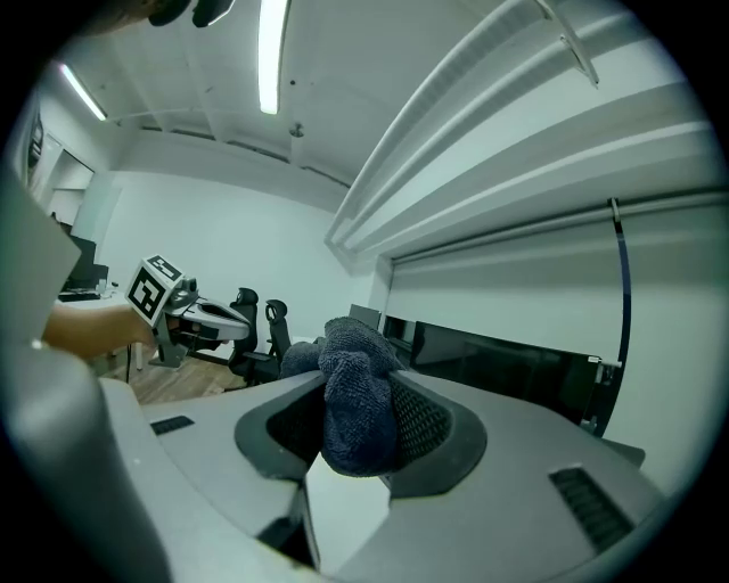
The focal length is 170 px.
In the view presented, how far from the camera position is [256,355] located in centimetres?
131.8

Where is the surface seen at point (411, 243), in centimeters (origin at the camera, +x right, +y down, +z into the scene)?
(39.2, -37.3, 134.6)

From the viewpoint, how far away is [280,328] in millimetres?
1283

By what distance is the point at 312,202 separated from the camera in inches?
96.81

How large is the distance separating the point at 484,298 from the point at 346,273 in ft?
6.479

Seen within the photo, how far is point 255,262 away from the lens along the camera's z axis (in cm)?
211.4

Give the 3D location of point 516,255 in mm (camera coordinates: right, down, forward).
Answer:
(800, -175, 718)

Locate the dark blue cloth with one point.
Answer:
(354, 412)

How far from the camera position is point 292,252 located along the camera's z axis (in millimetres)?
2308

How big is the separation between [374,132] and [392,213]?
122.7 centimetres

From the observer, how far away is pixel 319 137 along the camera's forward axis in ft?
6.104

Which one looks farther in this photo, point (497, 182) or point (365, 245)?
point (365, 245)

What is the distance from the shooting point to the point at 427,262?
1.394m

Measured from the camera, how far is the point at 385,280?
6.087ft

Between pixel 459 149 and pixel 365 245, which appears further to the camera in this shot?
pixel 365 245

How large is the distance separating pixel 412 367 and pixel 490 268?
711mm

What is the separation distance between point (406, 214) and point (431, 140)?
2.230 ft
